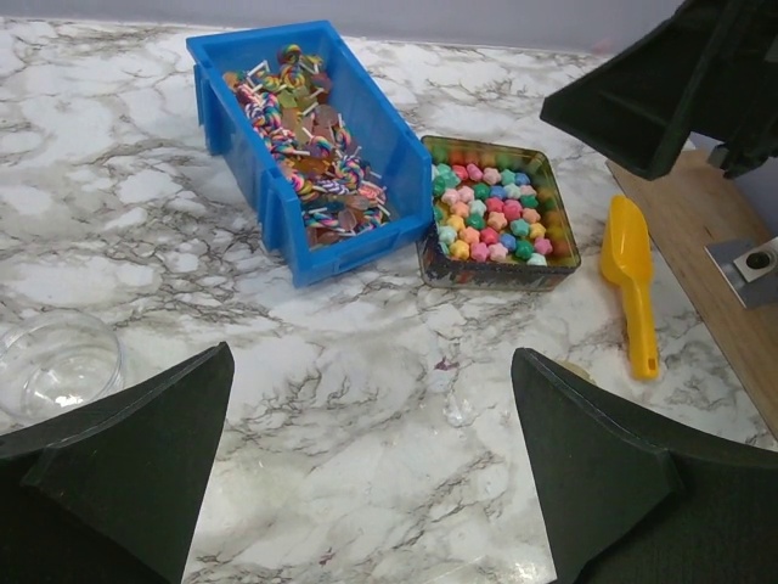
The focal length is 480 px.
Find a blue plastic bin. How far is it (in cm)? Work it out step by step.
Pixel: (393, 149)
Opposite edges: (246, 31), (380, 256)
Size in pixels = √((380 - 246)² + (256 - 31)²) = 262 px
True size ≈ 25.5 cm
Depth = focal length · true size / size in pixels = 480 · 25.5 / 262 = 46.7 cm
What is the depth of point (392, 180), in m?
0.501
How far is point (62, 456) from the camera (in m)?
0.072
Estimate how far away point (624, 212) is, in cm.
58.4
